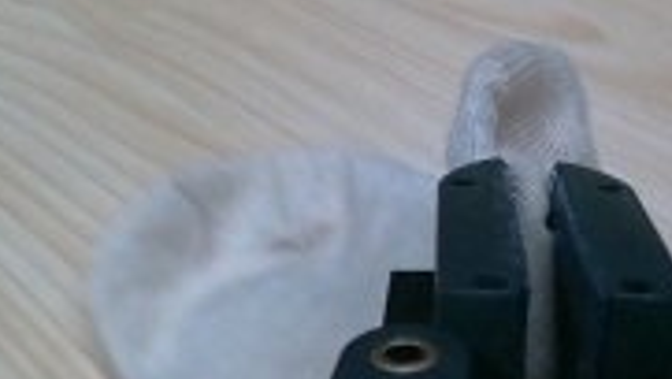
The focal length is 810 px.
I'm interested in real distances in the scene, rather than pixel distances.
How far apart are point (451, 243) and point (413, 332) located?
1.4 centimetres

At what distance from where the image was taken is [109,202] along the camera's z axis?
0.23m

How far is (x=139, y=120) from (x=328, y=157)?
0.06m

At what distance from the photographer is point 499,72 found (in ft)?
0.39

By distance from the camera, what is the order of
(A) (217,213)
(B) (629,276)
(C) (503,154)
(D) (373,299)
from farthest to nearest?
1. (A) (217,213)
2. (D) (373,299)
3. (C) (503,154)
4. (B) (629,276)

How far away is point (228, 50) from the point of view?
25.9 centimetres

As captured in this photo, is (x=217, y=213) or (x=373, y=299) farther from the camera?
(x=217, y=213)

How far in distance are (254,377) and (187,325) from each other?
0.90 inches

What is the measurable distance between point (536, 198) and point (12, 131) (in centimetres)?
18.8

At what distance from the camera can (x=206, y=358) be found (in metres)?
0.20

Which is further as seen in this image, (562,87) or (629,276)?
(562,87)

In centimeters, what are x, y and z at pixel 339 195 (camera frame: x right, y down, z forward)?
(0.2, 0.2, 21.5)

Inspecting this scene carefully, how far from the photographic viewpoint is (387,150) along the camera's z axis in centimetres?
22.4

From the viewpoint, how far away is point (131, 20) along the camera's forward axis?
0.27 meters

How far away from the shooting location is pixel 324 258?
20.7cm

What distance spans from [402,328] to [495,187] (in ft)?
0.10

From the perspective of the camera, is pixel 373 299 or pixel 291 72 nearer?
pixel 373 299

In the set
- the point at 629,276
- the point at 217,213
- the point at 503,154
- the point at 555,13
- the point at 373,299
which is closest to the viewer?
the point at 629,276

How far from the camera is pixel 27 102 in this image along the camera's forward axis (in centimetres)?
25.9

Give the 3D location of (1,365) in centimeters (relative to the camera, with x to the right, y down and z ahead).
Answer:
(-7.8, 4.2, 20.5)

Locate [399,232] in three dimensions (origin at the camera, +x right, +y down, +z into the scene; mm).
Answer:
(17, 11, 206)

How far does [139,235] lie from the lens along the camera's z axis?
0.22 metres

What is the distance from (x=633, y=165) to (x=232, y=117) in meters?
0.11
